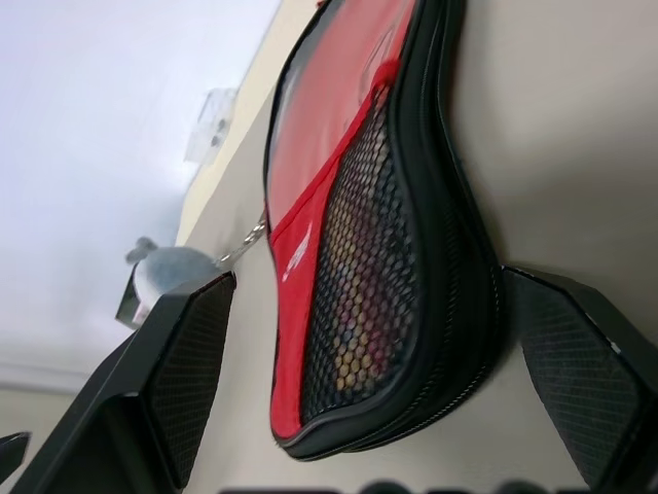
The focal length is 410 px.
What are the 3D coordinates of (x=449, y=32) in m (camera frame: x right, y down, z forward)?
(0.046, -0.078, 0.146)

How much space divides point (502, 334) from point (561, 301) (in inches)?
0.91

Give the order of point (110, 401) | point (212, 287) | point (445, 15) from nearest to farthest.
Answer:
point (110, 401) → point (212, 287) → point (445, 15)

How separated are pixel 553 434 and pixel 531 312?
0.027m

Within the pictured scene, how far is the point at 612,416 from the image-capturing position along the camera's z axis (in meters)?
0.064

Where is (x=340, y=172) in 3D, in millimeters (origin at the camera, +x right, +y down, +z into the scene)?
(7, -30, 161)

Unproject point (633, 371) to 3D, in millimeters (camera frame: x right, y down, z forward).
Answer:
(47, 19, 60)

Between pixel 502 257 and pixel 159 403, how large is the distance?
3.42 inches

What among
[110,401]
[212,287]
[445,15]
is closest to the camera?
[110,401]

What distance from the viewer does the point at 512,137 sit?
0.374 ft

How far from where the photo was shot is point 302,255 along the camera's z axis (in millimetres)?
177

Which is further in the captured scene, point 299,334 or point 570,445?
point 299,334

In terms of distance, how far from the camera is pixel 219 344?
92 mm

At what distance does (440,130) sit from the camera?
0.128 metres

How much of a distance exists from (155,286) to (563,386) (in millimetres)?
315

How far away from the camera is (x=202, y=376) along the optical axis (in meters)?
0.079

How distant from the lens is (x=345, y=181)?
0.504ft

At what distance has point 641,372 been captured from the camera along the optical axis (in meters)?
0.060

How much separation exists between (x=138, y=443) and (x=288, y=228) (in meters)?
0.147

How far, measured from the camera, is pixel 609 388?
0.211ft

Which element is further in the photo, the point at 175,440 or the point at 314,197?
the point at 314,197

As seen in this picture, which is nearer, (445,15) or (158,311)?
(158,311)
